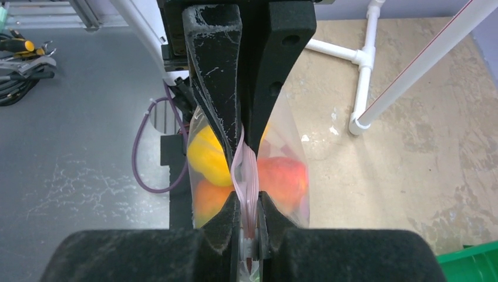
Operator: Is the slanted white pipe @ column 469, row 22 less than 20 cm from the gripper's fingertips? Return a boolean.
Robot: false
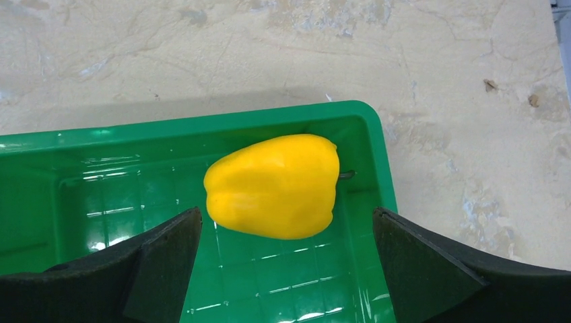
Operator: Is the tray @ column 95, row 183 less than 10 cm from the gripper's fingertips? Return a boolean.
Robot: false
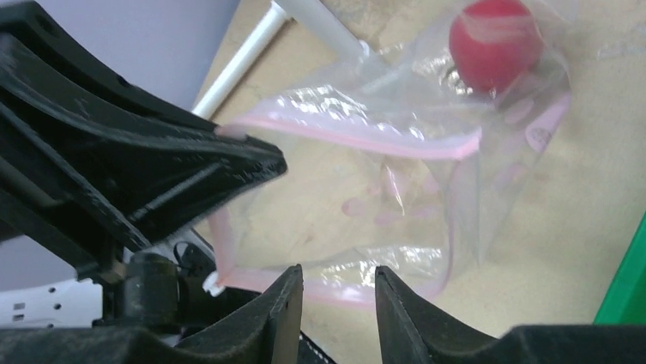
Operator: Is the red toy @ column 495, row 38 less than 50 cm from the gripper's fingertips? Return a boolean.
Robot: true
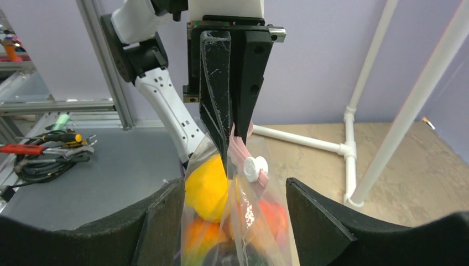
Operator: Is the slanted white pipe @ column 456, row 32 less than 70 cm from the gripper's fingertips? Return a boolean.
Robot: true
